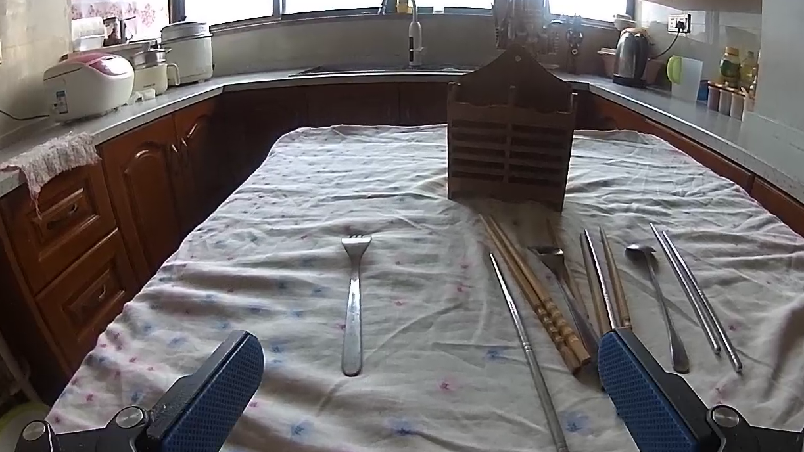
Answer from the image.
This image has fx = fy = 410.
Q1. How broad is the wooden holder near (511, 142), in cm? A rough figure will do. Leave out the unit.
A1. 14

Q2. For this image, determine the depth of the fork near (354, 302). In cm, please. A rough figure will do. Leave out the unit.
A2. 31

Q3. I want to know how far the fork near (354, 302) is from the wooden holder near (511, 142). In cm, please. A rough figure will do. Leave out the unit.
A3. 26

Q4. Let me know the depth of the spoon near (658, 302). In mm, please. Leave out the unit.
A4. 297

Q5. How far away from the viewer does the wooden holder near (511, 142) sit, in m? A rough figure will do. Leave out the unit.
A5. 0.45

